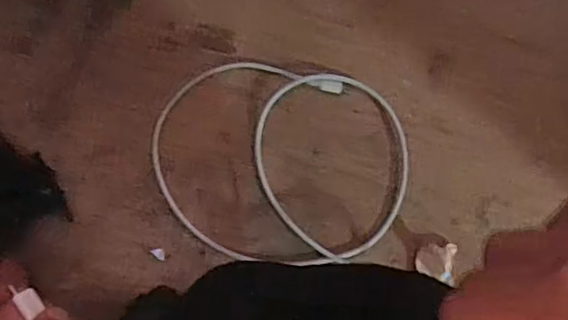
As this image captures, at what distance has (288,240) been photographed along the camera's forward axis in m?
0.454

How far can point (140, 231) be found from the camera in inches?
17.92

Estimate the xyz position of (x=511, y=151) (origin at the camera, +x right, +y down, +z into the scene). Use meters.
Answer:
(0.191, -0.007, 0.483)

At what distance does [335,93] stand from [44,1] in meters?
0.247

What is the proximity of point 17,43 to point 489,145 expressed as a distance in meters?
0.393

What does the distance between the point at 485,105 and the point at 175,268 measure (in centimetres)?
29.0

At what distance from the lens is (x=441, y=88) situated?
19.14 inches

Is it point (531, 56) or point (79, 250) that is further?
point (531, 56)

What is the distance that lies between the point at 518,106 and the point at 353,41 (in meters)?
0.151

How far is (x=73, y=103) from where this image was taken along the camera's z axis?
1.500 ft

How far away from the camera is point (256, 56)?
0.480 m

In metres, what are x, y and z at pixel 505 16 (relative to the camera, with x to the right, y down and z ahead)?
(0.194, -0.125, 0.503)

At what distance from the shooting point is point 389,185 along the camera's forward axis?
0.470m

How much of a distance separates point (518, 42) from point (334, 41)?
0.162m

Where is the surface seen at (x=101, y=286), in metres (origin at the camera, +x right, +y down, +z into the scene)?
(-0.141, 0.098, 0.446)

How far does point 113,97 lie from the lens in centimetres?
46.4

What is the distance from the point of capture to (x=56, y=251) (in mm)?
445

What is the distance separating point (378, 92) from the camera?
0.476m

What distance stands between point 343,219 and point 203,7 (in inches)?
8.38
